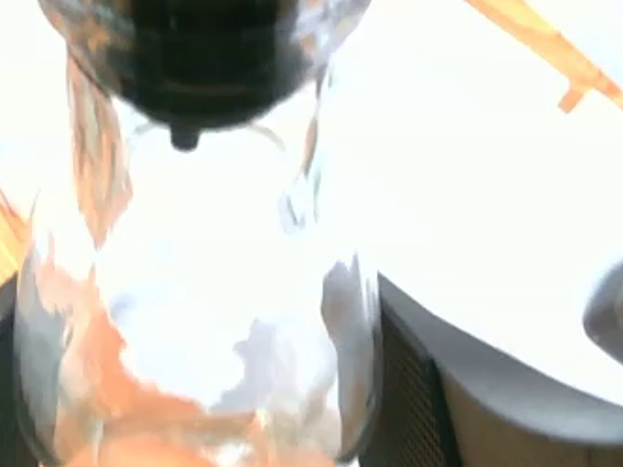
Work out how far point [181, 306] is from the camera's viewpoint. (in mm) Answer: From the lens, point [181, 306] is about 92 millimeters away.
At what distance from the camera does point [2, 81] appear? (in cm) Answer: In camera coordinates, point [2, 81] has a depth of 39.9 centimeters.
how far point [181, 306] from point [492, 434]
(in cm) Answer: The 3D distance between point [181, 306] and point [492, 434] comes to 3.9 centimeters.
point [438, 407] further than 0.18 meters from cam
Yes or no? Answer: No.
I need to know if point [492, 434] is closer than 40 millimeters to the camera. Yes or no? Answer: No.
